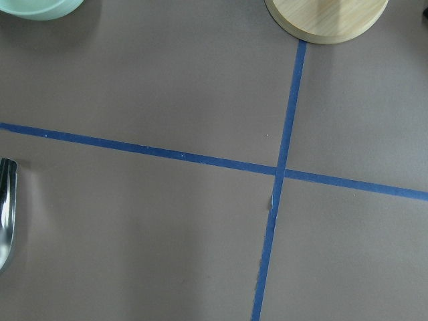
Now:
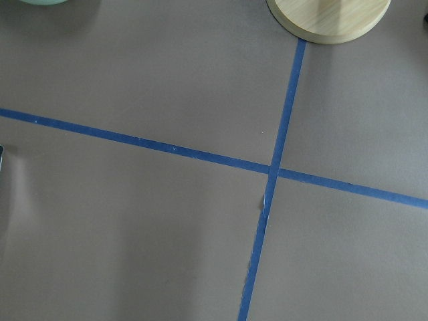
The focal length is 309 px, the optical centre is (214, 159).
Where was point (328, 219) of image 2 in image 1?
[334, 216]
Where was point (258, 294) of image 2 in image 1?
[270, 290]
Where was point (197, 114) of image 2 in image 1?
[203, 120]
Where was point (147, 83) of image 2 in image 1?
[152, 92]
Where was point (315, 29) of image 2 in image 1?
[315, 30]
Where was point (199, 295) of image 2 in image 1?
[214, 293]
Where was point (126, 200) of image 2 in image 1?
[139, 208]
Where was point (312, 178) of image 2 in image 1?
[317, 177]
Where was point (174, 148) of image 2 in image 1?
[183, 154]
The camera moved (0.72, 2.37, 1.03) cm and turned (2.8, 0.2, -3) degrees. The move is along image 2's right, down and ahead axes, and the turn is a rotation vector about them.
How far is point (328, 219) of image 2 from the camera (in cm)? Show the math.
In image 1: (334, 216)
Lens distortion: small
With the camera's turn undone = (334, 216) rotated by (-2.8, -0.2, 3) degrees = (330, 238)
Parallax in y = 238 - 219 = 19 px
Pixels from centre = 238 - 159 = 79 px
Depth = (focal length * move down - pixels from centre * move ahead) / parallax = (309 * 2.37 - 79 * 1.03) / 19 = (732.33 - 81.37) / 19 = 650.96 / 19 = 34.3 cm
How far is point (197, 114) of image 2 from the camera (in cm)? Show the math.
In image 1: (203, 120)
Lens distortion: small
With the camera's turn undone = (203, 120) rotated by (-2.8, -0.2, 3) degrees = (204, 135)
Parallax in y = 135 - 114 = 21 px
Pixels from centre = 135 - 159 = -24 px
Depth = (focal length * move down - pixels from centre * move ahead) / parallax = (309 * 2.37 - (-24) * 1.03) / 21 = (732.33 - (-24.72)) / 21 = 757.05 / 21 = 36.0 cm
